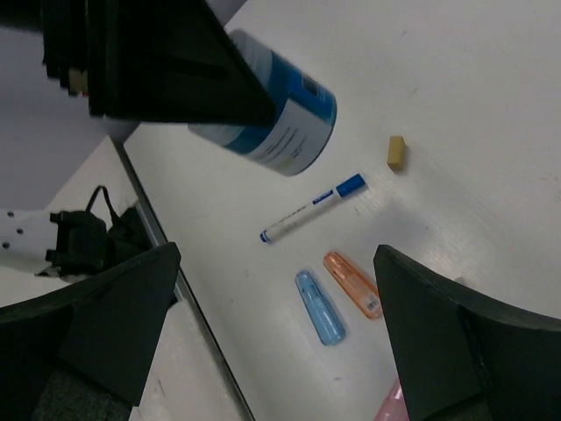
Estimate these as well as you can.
pixel (335, 129)/pixel (482, 396) closer to camera ... pixel (482, 396)
pixel (441, 398)/pixel (157, 361) closer to camera ... pixel (441, 398)
pixel (489, 204)/pixel (475, 330) closer to camera ... pixel (475, 330)
pixel (19, 50) camera distance (cm) ... 52.5
